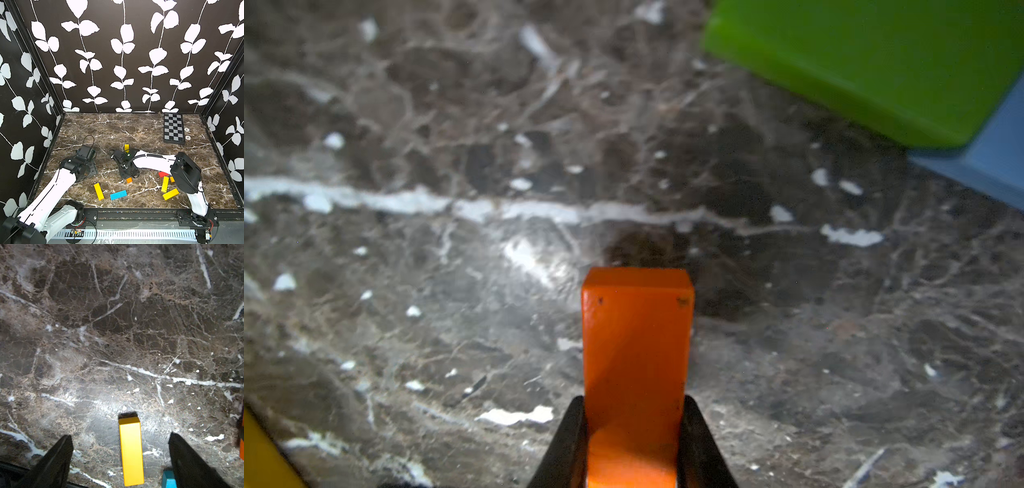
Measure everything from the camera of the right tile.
[request] Is the orange block at column 636, row 359 positioned less than 5 centimeters from the arm's fingertips?
A. Yes B. No
[reply] A.
